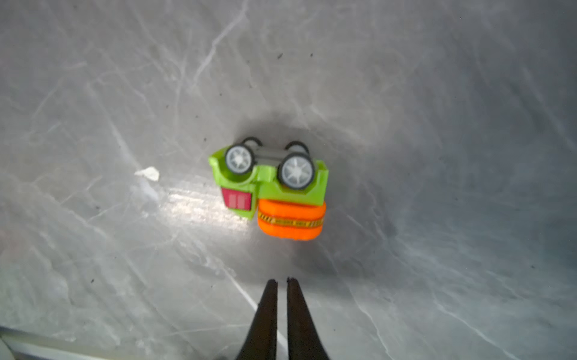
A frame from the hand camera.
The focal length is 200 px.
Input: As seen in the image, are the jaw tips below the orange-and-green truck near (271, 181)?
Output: Yes.
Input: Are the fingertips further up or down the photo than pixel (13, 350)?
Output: Up.
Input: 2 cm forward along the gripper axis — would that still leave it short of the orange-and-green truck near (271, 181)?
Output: No.
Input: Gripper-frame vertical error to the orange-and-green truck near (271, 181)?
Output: 4.9 cm up.
